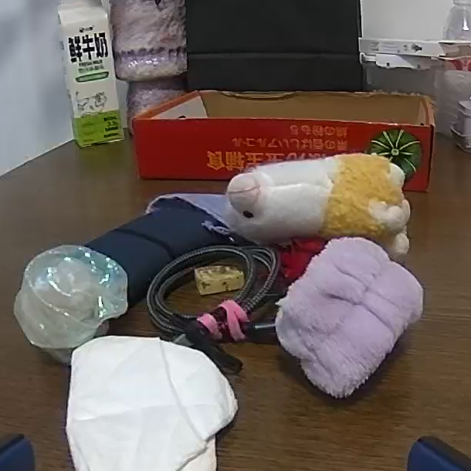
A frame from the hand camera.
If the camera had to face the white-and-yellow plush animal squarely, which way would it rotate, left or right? right
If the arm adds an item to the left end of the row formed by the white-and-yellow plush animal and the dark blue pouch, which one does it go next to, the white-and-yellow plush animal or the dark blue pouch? the dark blue pouch
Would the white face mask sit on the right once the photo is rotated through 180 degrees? yes
